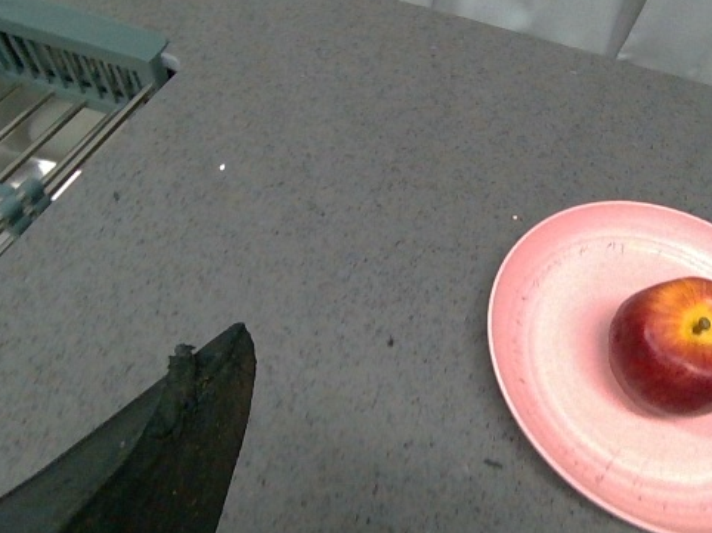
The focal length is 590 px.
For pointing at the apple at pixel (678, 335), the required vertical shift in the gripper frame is down.
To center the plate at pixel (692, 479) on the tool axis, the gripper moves 0.14 metres right and 0.22 metres down.
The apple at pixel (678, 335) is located 0.25 metres from the end effector's fingertips.
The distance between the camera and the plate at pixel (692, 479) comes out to 0.34 metres.
